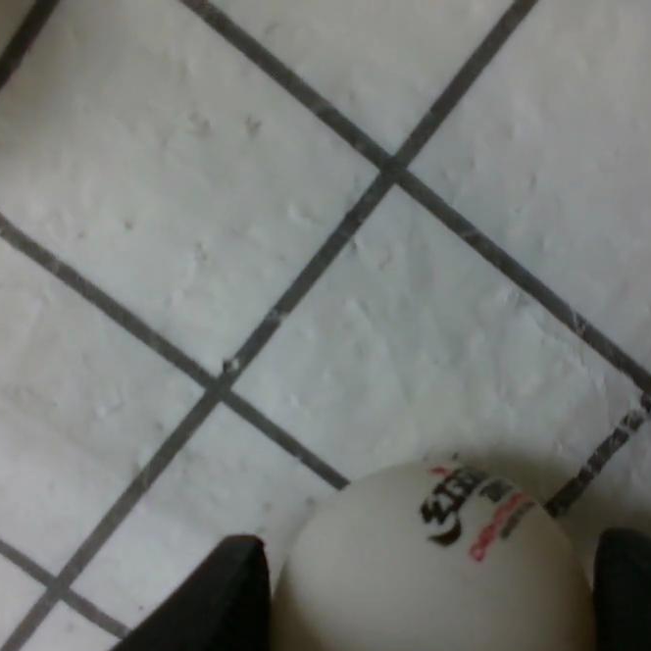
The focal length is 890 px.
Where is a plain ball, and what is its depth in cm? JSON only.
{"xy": [435, 614], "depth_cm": 9.6}
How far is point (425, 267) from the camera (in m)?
0.123
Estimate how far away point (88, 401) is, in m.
0.127
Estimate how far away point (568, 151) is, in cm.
12.0
